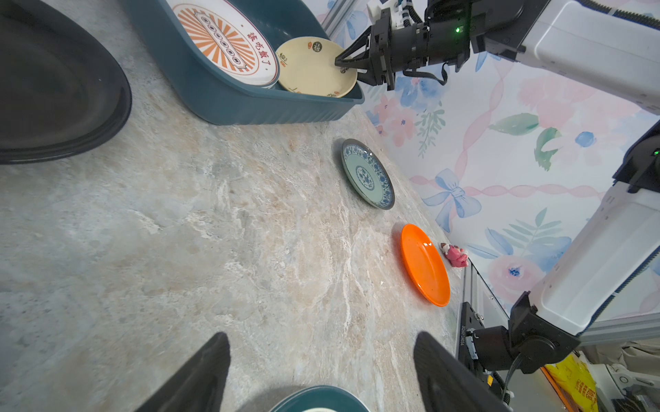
Say whether the surface at 588,210 is located less than 9.5 inches from the camera that shot this. no
Of the surface at 71,225 and the surface at 576,205, is the latter farther from the camera? yes
Which has more distance from the camera: the surface at 61,162 or the surface at 205,399? the surface at 61,162
Tell me how far into the scene the surface at 524,323 sits, measured from the camera. Roughly is fine. Don't use digits. fourteen inches
What distance is the surface at 242,145 from the camera at? Roughly is fine. Don't use digits. eleven inches
